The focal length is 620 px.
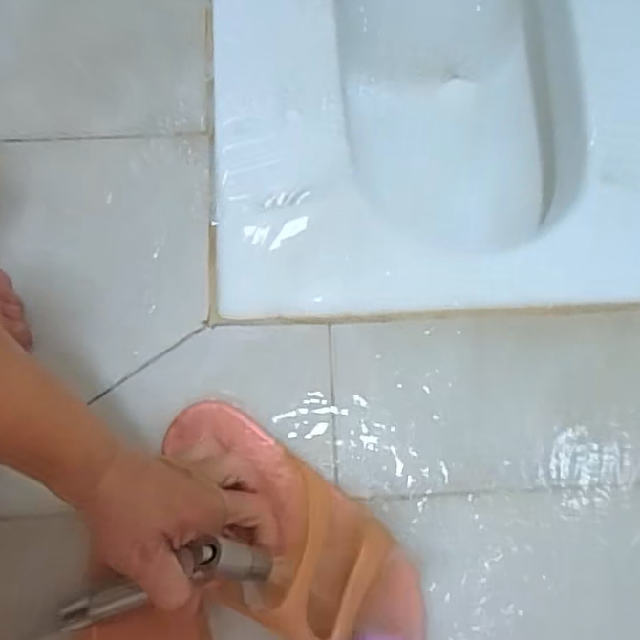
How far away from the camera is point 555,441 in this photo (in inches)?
17.96

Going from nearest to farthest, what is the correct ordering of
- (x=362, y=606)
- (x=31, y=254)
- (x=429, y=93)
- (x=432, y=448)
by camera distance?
(x=362, y=606) → (x=432, y=448) → (x=31, y=254) → (x=429, y=93)

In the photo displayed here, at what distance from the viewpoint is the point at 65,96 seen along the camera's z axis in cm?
54.5

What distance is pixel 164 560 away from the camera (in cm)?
35.7

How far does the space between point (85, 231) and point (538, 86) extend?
1.548 feet

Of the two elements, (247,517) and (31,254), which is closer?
(247,517)

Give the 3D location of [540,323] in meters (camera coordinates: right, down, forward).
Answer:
(0.172, 0.003, 0.482)

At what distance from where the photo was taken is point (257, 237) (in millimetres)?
532

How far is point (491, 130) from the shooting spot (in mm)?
666

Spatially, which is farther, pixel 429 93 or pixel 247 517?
pixel 429 93

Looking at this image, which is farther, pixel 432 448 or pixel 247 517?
pixel 432 448

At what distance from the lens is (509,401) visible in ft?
1.532

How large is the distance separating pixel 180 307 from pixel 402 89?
365mm

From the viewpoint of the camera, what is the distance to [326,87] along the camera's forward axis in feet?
1.812

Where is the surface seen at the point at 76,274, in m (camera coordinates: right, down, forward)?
(-0.202, -0.037, 0.526)

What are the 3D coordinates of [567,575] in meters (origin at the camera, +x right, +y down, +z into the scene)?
(0.176, 0.181, 0.428)

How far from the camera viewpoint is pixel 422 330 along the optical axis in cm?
48.3

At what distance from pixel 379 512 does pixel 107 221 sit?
1.067 feet

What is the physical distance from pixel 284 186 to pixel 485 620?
1.207ft

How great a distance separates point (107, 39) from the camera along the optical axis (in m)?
0.557

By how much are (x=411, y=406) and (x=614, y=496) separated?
6.33 inches

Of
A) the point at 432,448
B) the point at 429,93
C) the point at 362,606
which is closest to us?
the point at 362,606

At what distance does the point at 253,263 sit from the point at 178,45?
0.657 feet
